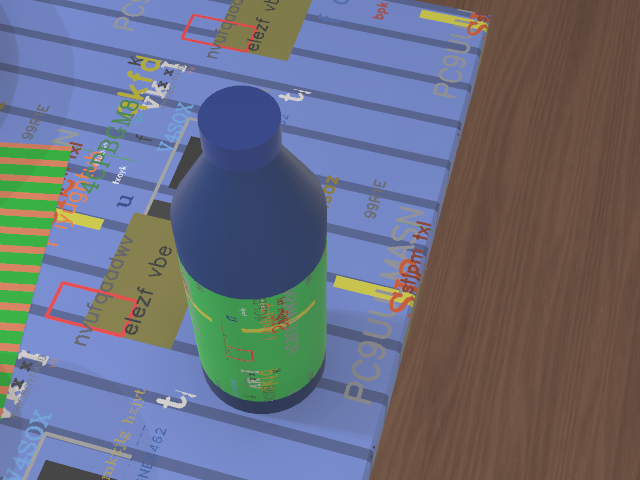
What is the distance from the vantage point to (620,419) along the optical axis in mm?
1438

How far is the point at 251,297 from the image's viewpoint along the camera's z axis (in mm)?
417

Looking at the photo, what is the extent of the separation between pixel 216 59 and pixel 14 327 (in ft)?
0.69

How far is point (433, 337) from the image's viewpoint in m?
1.51

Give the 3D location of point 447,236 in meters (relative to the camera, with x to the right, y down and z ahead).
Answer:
(0.197, -0.005, 1.606)

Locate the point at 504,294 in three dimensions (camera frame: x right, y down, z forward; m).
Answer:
(0.274, 0.081, 1.549)

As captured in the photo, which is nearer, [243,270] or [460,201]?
[243,270]

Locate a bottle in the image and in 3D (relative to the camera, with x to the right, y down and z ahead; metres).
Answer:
(253, 256), at (-0.025, 0.006, 0.399)

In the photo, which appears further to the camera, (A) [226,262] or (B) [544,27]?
(B) [544,27]

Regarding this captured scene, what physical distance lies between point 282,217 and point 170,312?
0.551 feet

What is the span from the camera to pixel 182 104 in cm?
62.2

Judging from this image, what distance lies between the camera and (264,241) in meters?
0.40

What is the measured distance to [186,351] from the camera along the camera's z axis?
1.743 ft

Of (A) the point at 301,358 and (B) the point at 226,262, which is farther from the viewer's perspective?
(A) the point at 301,358

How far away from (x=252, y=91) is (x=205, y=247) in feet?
0.21

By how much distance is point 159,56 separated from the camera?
644 mm

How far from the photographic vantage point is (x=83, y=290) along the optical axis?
55.1cm

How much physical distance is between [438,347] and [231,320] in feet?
3.58
